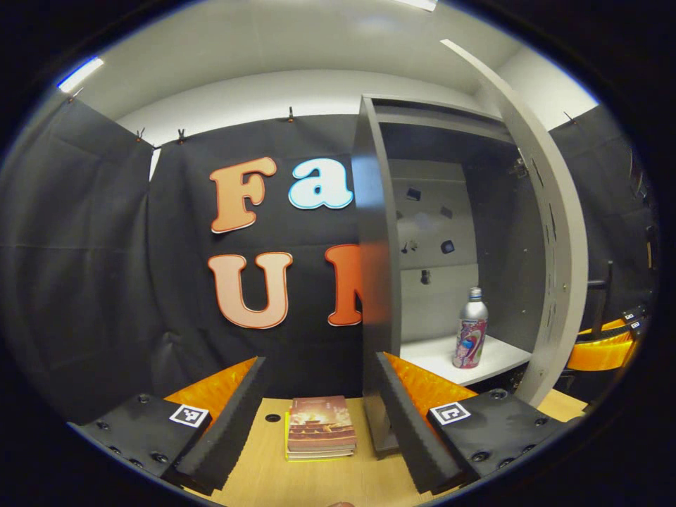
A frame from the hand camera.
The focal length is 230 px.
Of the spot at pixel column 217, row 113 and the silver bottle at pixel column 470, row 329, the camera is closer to the silver bottle at pixel column 470, row 329.
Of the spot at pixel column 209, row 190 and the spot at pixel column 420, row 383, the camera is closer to the spot at pixel column 420, row 383.
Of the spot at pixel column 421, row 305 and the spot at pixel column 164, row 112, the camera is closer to the spot at pixel column 421, row 305.
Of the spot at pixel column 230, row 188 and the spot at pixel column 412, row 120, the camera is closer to the spot at pixel column 412, row 120.
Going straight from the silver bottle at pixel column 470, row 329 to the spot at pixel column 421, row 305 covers 234 millimeters.
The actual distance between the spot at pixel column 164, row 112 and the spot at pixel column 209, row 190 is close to 1491 millimeters.
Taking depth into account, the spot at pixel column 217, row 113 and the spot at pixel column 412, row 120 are 1454 millimeters apart.
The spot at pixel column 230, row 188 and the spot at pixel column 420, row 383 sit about 911 millimeters from each other.
